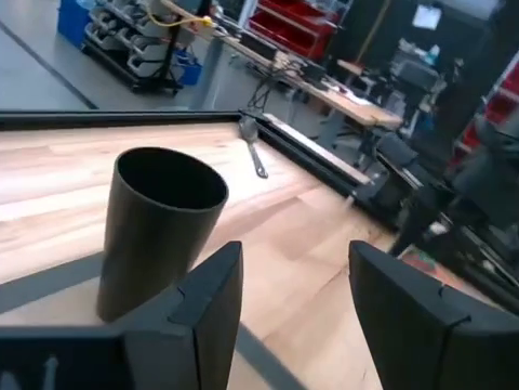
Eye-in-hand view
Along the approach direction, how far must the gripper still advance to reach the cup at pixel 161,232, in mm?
101 millimeters
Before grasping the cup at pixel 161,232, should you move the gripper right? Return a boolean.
False
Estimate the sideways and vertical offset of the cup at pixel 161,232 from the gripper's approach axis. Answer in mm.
76 millimeters to the left; 39 millimeters down
